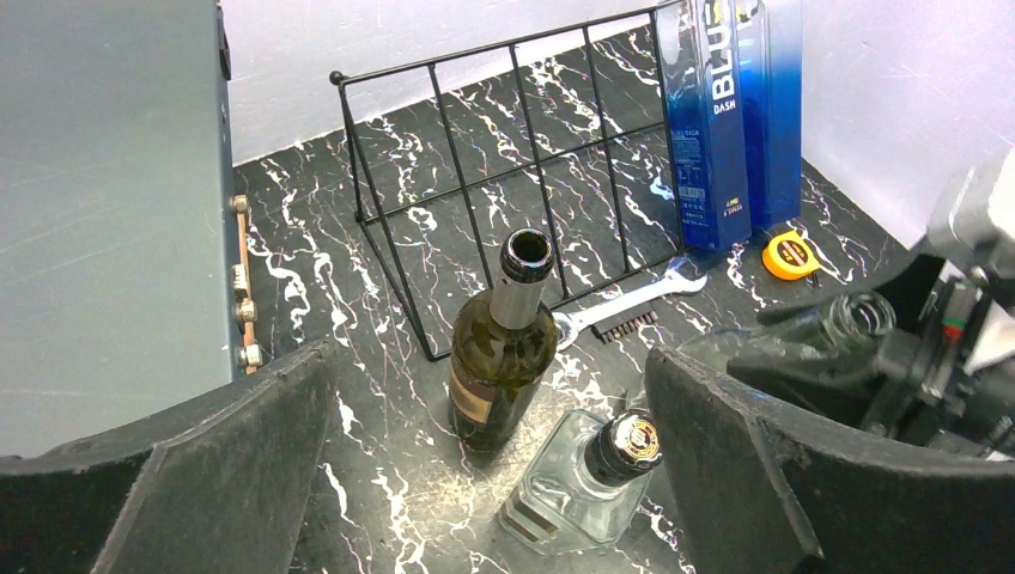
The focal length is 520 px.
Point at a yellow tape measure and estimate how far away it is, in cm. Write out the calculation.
Position in the image: (788, 256)
Endpoints: (775, 236), (800, 277)
Size in the image = sqrt((800 - 775)^2 + (277 - 236)^2) = 48 px
True size: about 5.9 cm
Distance = focal length * true size / size in the image = 520 * 5.9 / 48 = 63.9 cm
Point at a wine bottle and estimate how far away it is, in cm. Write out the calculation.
Position in the image: (505, 329)
Endpoints: (459, 316), (549, 362)
Size in the image = sqrt((549 - 459)^2 + (362 - 316)^2) = 101 px
True size: about 6.9 cm
Distance = focal length * true size / size in the image = 520 * 6.9 / 101 = 35.5 cm
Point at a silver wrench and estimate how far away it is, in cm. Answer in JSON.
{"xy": [576, 322], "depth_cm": 57.1}
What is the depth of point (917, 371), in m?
0.208
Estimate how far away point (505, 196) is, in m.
0.654
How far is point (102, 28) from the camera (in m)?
0.293
